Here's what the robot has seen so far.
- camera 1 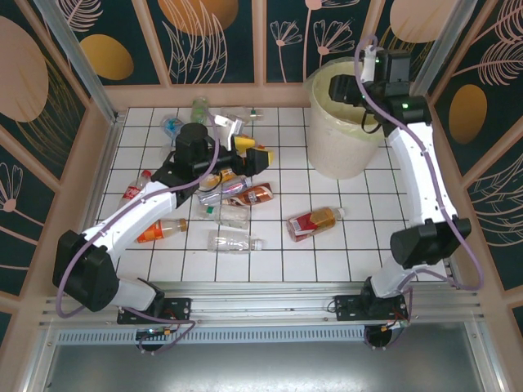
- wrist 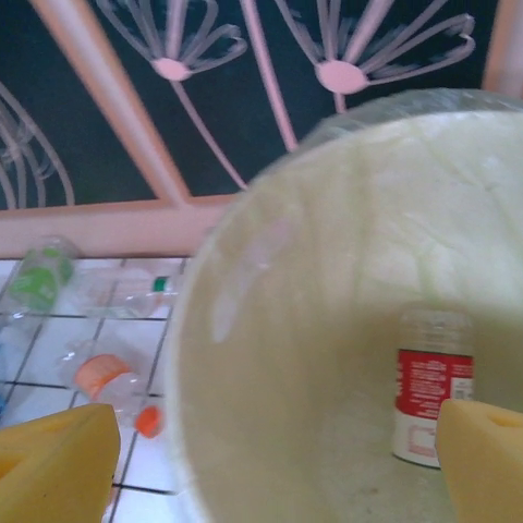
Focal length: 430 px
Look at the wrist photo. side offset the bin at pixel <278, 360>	right by 0.006 m
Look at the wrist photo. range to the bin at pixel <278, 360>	0.310 m
